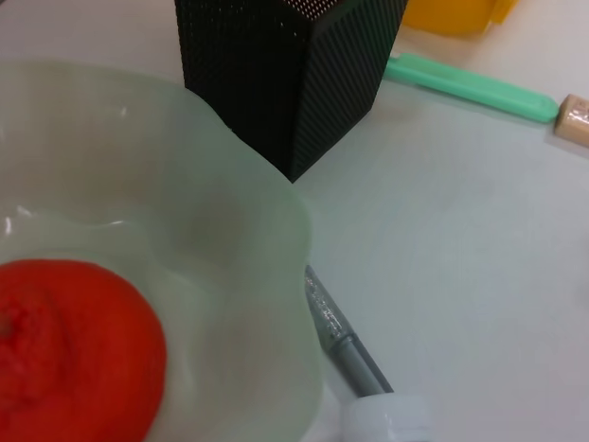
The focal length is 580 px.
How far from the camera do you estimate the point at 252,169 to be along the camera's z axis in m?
0.234

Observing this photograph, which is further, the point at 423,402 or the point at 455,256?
the point at 455,256

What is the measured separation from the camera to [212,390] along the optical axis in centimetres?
23.8

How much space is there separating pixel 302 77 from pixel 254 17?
0.027 m

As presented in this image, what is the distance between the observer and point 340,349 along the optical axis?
0.246 meters

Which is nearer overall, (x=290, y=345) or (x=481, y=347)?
(x=290, y=345)

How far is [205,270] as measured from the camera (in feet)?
0.850

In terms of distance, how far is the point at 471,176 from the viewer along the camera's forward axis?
30.2 cm

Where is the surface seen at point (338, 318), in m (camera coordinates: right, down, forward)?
(0.019, 0.043, 0.253)

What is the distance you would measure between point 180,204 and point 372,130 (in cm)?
11.4

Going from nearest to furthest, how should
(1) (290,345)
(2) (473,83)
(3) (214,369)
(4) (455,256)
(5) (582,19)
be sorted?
(1) (290,345) → (3) (214,369) → (4) (455,256) → (2) (473,83) → (5) (582,19)

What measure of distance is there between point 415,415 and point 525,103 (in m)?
0.178

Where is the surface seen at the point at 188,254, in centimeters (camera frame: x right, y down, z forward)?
(-4.8, 1.5, 26.2)

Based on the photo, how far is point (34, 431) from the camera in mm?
183

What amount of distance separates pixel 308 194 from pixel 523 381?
0.130m

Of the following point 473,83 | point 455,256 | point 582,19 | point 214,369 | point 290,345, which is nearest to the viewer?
point 290,345

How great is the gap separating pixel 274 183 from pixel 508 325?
0.421ft

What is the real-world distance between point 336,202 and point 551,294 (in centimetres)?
11.0

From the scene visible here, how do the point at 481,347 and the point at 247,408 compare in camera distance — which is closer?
the point at 247,408

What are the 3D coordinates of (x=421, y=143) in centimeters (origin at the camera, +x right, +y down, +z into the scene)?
(6.8, -4.1, 30.9)

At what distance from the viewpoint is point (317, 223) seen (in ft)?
0.926

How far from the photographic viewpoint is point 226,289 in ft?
0.822

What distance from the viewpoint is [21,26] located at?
0.323 m
